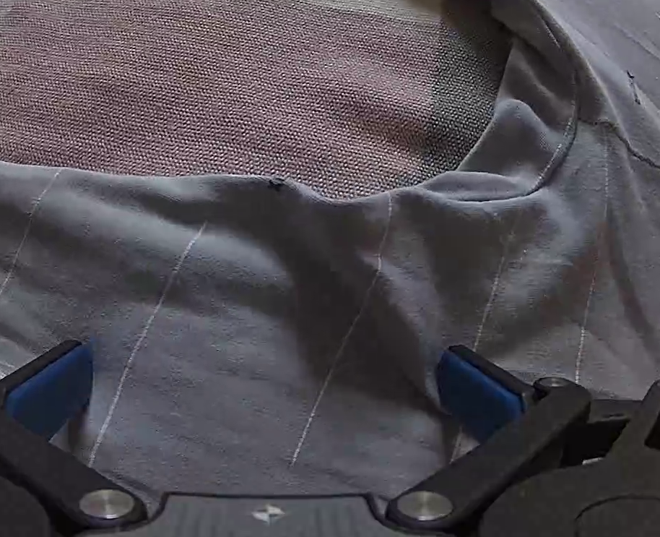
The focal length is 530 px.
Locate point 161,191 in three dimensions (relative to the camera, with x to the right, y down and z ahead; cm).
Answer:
(-5.0, -2.3, 15.5)

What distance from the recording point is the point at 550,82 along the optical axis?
17.2cm

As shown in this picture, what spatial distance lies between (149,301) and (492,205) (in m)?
0.104

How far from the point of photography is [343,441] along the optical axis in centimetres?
14.6

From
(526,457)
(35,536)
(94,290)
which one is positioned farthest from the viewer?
(94,290)

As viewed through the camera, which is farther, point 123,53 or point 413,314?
point 123,53

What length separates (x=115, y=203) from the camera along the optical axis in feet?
0.498

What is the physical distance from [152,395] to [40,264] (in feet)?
0.174

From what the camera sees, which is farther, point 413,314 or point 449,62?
point 449,62

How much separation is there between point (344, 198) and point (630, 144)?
4.26 inches

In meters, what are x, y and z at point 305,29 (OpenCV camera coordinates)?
(-0.007, -0.087, 0.182)

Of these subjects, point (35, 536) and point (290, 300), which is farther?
point (290, 300)

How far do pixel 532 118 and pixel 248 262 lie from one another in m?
0.106

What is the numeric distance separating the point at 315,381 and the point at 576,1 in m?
0.189

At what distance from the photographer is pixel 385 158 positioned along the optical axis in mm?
170

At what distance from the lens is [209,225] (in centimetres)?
15.4

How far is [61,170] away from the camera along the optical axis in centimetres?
15.3

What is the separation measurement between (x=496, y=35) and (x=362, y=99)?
0.210 ft

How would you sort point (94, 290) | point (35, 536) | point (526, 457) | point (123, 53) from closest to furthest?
point (35, 536) < point (526, 457) < point (94, 290) < point (123, 53)

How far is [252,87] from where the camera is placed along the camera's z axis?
0.172m

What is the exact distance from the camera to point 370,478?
0.474 feet

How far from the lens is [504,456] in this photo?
7.1 cm

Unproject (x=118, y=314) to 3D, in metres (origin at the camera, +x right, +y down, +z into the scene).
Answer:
(-0.060, 0.014, 0.146)
